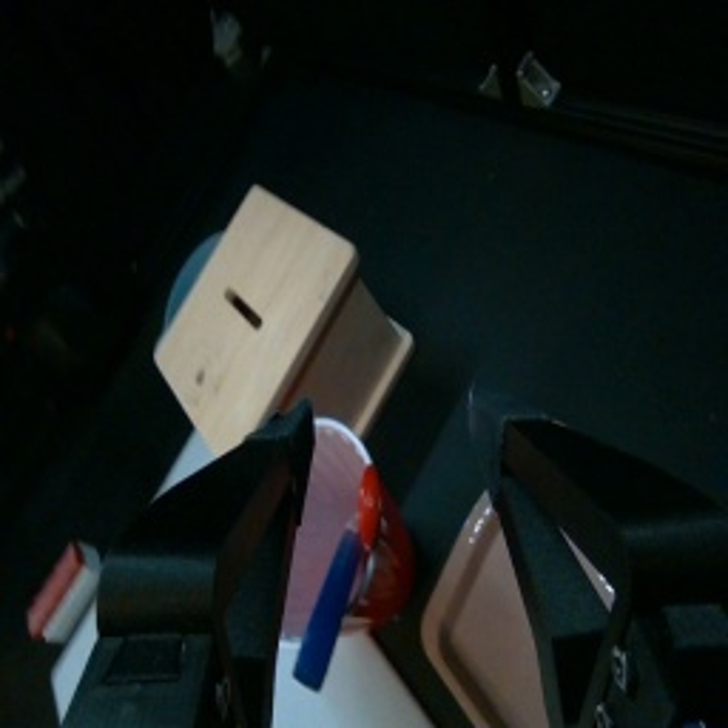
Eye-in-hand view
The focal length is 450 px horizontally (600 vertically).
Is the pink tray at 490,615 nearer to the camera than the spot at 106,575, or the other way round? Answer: spot at 106,575
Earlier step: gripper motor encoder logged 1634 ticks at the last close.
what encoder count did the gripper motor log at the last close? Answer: The gripper motor logged 1634 ticks at the last close.
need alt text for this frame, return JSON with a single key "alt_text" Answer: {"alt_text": "Wrist camera view of a dark surface with a slotted wooden box, a cup, and a pink tray between black gripper fingers"}
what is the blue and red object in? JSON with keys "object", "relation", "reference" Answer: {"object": "blue and red object", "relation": "in", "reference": "cup"}
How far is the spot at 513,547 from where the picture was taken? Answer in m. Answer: 0.115
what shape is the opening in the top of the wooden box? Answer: narrow elongated slot
